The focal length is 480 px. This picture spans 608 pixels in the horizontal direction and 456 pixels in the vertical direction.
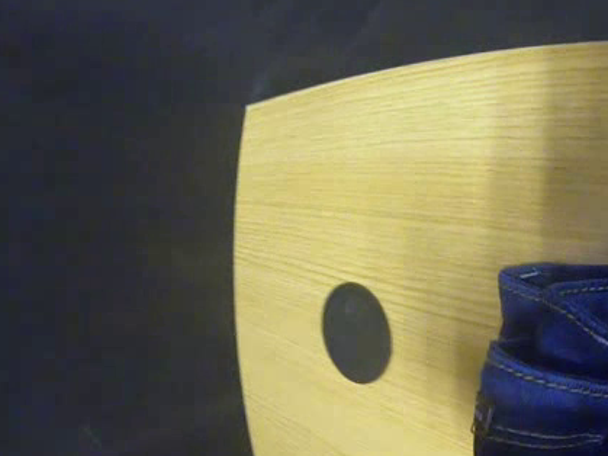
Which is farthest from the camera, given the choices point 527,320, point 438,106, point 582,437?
point 438,106

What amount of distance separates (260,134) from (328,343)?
16.9 centimetres

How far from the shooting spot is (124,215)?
0.920 ft

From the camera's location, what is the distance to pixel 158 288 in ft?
0.95

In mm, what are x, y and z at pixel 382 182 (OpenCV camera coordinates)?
(37, -25, 222)

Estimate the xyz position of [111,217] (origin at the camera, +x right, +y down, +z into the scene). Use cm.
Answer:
(-12.4, -1.2, 27.5)

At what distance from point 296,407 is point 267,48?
0.924 ft

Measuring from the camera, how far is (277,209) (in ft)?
0.99

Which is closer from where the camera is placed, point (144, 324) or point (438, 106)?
point (438, 106)

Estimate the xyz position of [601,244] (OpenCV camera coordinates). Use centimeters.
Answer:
(9.8, 0.4, 13.2)

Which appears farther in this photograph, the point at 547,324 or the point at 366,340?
the point at 366,340

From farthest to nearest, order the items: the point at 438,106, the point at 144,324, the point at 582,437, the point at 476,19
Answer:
the point at 476,19 → the point at 144,324 → the point at 438,106 → the point at 582,437

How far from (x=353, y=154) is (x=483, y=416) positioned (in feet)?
0.55

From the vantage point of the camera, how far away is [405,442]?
20.6 cm

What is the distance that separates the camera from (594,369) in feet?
0.34

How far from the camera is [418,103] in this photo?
20.8 centimetres

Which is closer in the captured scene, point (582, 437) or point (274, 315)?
point (582, 437)

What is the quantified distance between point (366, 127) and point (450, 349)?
13.3 cm

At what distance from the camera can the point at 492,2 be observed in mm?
346

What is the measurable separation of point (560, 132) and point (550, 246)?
49 millimetres

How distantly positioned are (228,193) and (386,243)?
155 mm

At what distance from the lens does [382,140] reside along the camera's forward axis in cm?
22.5

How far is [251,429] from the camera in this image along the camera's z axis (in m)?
0.34
